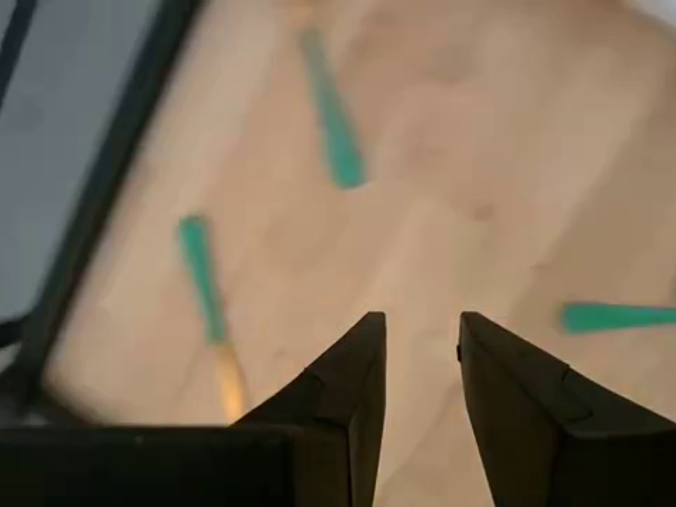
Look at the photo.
[request] Which is at a greater distance from the camera, point <326, 65> or point <178, 288>?
[reply] Point <178, 288>.
[request] whats closer to the camera point <310, 38> or point <134, 262>
[reply] Point <310, 38>.
[request] Point <206, 323> vs point <565, 347>, which is nearer the lens?
[reply] Point <565, 347>.
[request] Check whether the distance from the camera to point <389, 244> is below 10 inches. (yes/no)
[reply] No.
